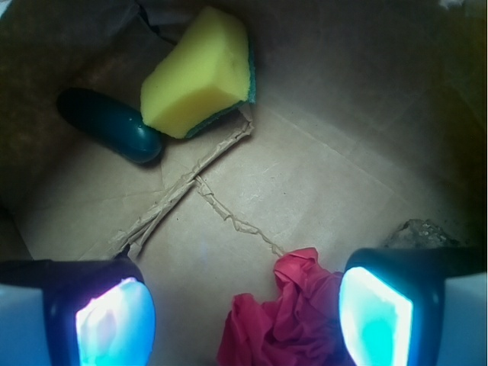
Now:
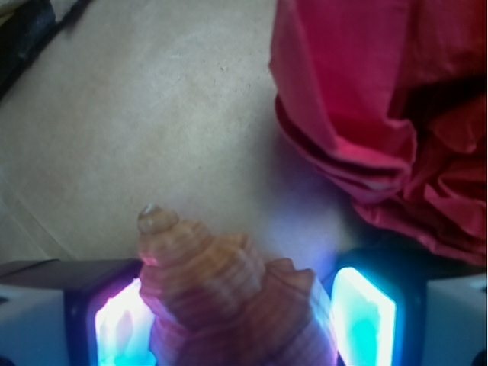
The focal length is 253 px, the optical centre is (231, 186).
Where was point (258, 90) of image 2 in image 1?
[235, 287]
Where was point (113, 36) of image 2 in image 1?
[160, 262]
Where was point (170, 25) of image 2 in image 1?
[188, 254]
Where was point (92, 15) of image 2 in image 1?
[148, 250]
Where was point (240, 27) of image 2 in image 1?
[223, 251]
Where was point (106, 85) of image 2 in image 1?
[160, 289]
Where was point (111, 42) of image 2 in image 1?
[160, 265]
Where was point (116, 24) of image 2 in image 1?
[161, 255]
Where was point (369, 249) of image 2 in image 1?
on the gripper
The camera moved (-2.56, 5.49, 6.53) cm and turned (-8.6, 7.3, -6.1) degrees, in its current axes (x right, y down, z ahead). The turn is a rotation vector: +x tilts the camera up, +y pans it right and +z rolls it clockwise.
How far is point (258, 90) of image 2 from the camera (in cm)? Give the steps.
Same point in image 1: (235, 287)
Lens distortion: small
Without the rotation = (235, 287) rotated by (8.6, -7.3, 6.1) degrees = (195, 244)
Parallax in y = 244 - 90 = 154 px
Pixels from centre = 244 - 186 = 58 px
Depth = (focal length * move down - pixels from centre * move ahead) / parallax = (253 * 5.49 - 58 * 6.53) / 154 = (1388.97 - 378.74) / 154 = 1010.23 / 154 = 6.6 cm
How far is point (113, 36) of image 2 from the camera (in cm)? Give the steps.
Same point in image 1: (160, 262)
Lens distortion: too large to triangulate
Estimated depth: about 6.4 cm
